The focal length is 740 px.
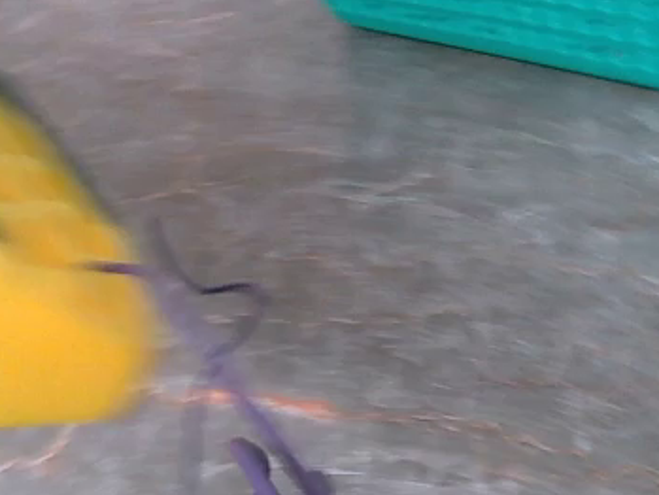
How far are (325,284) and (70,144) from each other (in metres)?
0.172

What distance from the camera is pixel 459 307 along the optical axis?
234 millimetres

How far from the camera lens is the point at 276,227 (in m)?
0.283

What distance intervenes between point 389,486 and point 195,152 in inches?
7.04

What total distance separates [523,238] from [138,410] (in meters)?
0.142

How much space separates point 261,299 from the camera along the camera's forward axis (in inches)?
10.36

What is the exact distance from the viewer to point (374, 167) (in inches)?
11.20

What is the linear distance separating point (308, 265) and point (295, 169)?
5.0 cm

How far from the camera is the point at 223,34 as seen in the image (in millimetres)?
376

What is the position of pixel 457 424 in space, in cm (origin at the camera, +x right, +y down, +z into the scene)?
(3.7, 5.1, 21.0)

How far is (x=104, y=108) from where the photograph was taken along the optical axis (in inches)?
14.58

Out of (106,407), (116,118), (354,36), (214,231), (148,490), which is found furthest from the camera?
(116,118)

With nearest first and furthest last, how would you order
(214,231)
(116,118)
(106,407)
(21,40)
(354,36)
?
(106,407)
(214,231)
(354,36)
(116,118)
(21,40)

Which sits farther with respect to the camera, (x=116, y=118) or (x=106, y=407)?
(x=116, y=118)

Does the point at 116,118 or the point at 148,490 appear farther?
the point at 116,118

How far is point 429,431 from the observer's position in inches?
8.34

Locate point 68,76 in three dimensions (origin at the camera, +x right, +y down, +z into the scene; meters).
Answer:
(-0.137, -0.090, 0.401)

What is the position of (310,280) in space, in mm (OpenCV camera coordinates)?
(-6, 12, 261)

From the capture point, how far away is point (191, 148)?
329mm

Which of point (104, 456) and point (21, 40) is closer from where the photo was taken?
point (104, 456)

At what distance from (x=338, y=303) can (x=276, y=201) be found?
6.0cm

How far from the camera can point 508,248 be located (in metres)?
0.241

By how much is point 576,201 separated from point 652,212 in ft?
0.080
